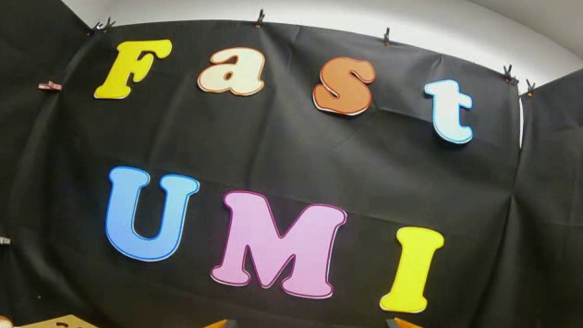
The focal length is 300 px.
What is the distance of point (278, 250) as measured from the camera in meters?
0.818

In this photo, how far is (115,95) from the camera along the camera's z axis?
3.304 feet

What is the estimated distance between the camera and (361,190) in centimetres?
86.8

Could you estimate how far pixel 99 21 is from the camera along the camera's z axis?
4.232 ft

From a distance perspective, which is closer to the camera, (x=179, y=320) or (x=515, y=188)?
(x=179, y=320)

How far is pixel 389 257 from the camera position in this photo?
0.805m

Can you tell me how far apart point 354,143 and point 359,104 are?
0.163 metres

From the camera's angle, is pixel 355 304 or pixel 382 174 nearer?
pixel 355 304

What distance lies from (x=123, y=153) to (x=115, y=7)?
49.25 inches

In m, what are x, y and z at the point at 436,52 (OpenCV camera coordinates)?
(0.607, -0.580, 1.131)

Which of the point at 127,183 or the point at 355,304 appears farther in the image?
the point at 127,183

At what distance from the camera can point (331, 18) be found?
119.7 cm

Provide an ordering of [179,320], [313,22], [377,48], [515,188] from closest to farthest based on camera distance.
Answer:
[179,320] → [515,188] → [377,48] → [313,22]

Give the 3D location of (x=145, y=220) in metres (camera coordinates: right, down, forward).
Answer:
(-0.462, 0.187, 0.860)

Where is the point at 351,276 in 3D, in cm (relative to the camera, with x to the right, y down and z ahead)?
(16.8, 36.4, 79.1)

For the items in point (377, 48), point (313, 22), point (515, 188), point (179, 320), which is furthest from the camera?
point (313, 22)

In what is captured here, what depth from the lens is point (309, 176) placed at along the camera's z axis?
0.886 metres

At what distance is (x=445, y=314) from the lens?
0.746 metres

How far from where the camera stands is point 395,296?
2.528ft

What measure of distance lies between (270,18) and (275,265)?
3.729ft

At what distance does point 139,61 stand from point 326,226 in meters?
1.018

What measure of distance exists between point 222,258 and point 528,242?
100.4cm

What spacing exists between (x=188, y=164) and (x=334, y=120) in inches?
18.92
